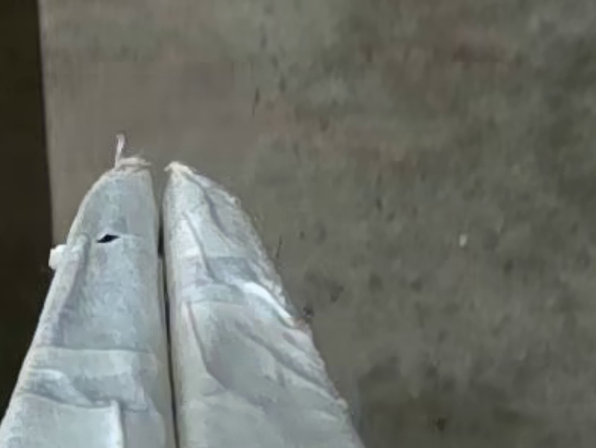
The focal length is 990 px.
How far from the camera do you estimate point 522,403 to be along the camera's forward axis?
70.4 cm

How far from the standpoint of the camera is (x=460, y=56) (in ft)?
2.532

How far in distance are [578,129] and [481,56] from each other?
8.6 centimetres

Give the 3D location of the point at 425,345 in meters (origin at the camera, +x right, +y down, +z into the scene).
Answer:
(0.081, 0.083, 0.702)

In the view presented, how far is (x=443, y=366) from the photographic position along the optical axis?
70.1 centimetres

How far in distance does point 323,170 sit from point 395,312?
0.111m

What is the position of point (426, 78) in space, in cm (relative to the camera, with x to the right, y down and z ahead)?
(8.8, -10.6, 76.2)

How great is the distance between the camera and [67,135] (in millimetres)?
697

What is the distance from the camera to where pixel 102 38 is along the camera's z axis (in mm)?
724

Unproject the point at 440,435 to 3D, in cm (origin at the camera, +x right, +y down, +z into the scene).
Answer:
(8.9, 14.0, 68.7)

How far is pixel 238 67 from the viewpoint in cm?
73.7

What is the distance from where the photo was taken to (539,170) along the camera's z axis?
0.756m

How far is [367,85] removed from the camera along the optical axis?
752 millimetres

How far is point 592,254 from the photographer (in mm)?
744
